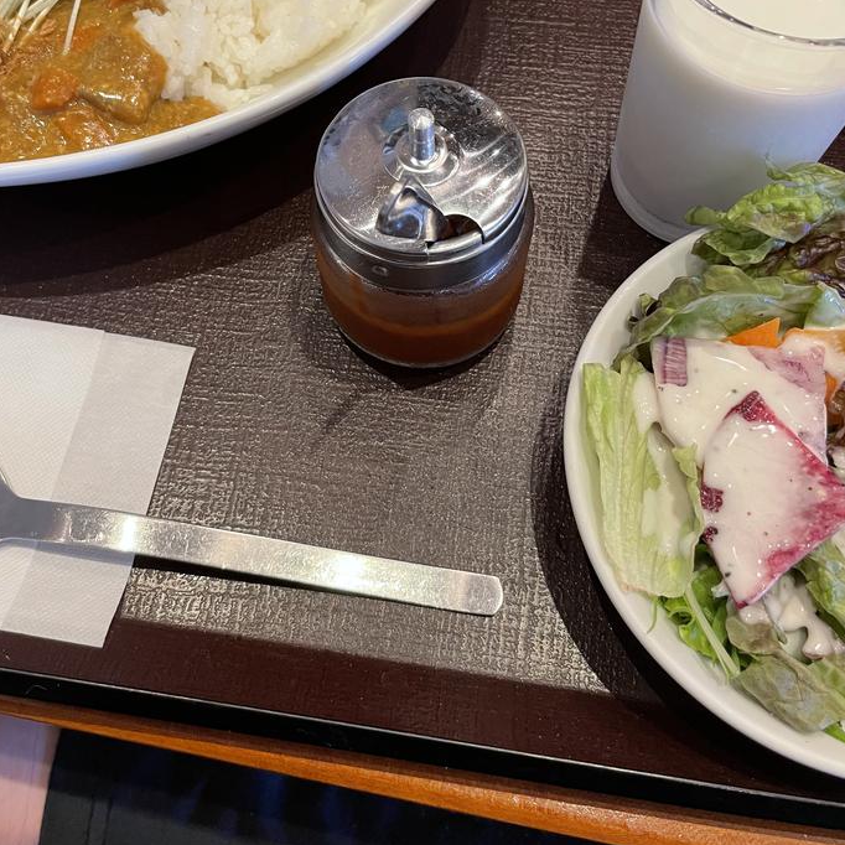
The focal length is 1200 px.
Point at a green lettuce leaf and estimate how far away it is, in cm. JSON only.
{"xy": [641, 481], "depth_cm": 31.2}
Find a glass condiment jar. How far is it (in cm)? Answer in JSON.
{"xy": [423, 222], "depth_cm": 31.3}
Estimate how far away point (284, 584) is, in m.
0.334
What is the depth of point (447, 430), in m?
0.360
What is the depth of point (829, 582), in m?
0.290
